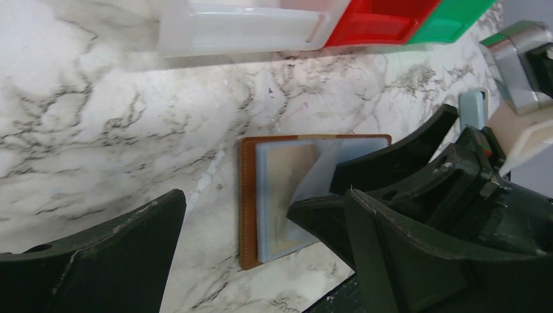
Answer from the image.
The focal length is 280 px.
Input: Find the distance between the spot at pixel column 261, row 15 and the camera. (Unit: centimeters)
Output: 16.0 cm
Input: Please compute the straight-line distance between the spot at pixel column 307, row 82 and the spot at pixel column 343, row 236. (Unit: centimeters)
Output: 13.2 cm
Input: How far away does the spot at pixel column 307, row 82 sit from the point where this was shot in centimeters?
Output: 24.6 cm
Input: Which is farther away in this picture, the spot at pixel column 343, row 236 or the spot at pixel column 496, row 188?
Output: the spot at pixel column 343, row 236
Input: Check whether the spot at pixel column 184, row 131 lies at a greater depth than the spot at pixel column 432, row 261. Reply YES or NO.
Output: YES
